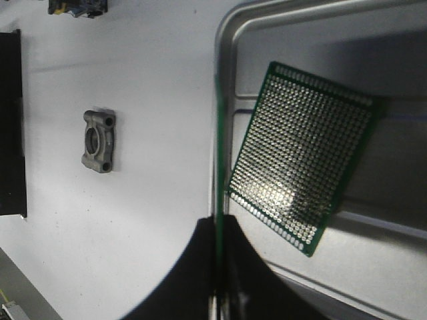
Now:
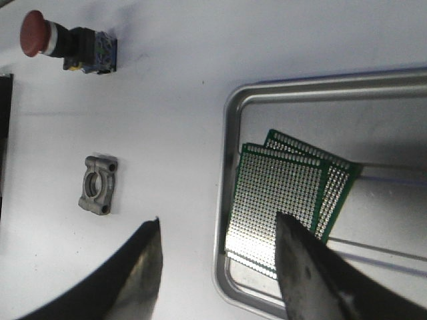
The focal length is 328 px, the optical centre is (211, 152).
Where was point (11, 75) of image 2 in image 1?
[18, 30]
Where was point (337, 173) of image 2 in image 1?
[355, 112]
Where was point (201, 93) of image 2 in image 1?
[193, 25]
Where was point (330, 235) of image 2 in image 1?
[346, 194]
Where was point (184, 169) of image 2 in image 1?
[179, 119]
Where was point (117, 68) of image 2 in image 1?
[108, 8]
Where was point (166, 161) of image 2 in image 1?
[161, 112]
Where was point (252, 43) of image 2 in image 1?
out of view
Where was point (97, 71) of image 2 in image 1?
[88, 13]
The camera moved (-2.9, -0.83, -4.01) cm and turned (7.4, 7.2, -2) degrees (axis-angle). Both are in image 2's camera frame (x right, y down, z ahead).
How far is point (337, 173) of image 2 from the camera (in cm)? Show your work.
Match in image 1: (355, 112)
Lens distortion: small
Corrected for the turn = (355, 112) rotated by (-7.4, -7.2, 2) degrees = (308, 160)
Parallax in x = 308 − 337 = -29 px
Pixels from centre = 308 − 211 = 97 px
Depth = (focal length × move right − pixels from centre × move ahead) / parallax = (328 × (-2.9) − 97 × (-4.01)) / (-29) = (-951.2 − (-388.97)) / (-29) = -562.23 / (-29) = 19.4 cm
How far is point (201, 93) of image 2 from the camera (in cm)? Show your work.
Match in image 1: (193, 25)
Lens distortion: small
Corrected for the turn = (193, 25) rotated by (-7.4, -7.2, 2) degrees = (156, 69)
Parallax in x = 156 − 201 = -45 px
Pixels from centre = 156 − 211 = -55 px
Depth = (focal length × move right − pixels from centre × move ahead) / parallax = (328 × (-2.9) − (-55) × (-4.01)) / (-45) = (-951.2 − 220.55) / (-45) = -1171.75 / (-45) = 26.0 cm
